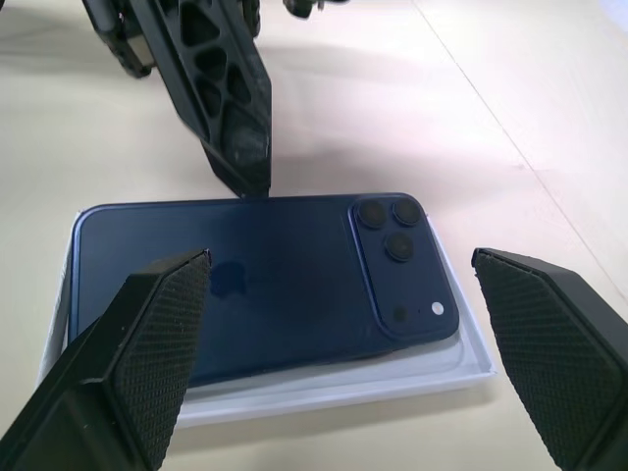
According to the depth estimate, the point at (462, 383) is 15.4 centimetres from the camera.
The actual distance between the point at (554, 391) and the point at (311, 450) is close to 8.9 centimetres.
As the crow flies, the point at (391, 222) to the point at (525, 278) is 11.2 centimetres.
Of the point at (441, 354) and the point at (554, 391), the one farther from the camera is the point at (441, 354).
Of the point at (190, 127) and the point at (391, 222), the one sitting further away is the point at (391, 222).
